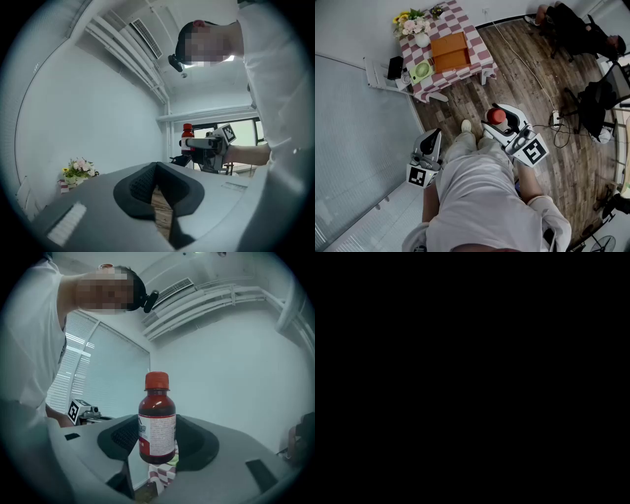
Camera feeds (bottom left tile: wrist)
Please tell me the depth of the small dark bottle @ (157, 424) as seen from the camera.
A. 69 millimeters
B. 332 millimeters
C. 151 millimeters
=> A
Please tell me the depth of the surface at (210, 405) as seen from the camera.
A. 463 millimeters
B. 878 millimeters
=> B
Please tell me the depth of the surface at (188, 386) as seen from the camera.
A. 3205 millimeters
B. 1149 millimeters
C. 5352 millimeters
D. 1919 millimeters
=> B
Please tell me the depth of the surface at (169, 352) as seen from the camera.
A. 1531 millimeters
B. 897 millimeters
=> A
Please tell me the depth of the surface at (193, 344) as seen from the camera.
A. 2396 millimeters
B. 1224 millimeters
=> B
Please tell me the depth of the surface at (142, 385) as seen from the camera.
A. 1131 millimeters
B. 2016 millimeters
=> A
